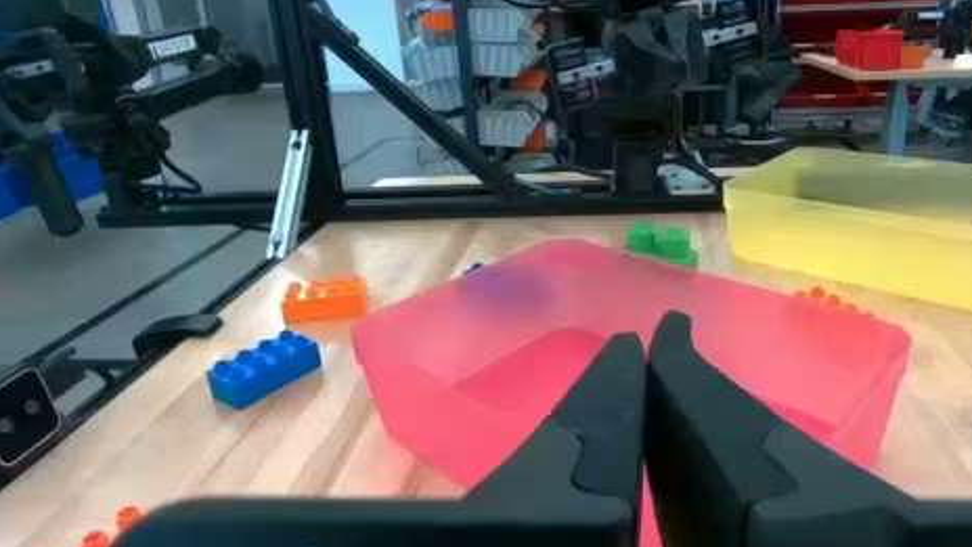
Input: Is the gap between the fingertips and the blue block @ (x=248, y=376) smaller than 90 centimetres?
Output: yes
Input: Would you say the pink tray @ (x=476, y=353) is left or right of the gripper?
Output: left
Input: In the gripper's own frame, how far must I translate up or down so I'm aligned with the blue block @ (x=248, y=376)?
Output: down by 17.6 centimetres
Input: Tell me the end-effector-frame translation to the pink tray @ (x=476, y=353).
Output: left by 7.5 centimetres, then down by 17.3 centimetres, then forward by 30.3 centimetres
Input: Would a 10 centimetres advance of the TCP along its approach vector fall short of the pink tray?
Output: yes
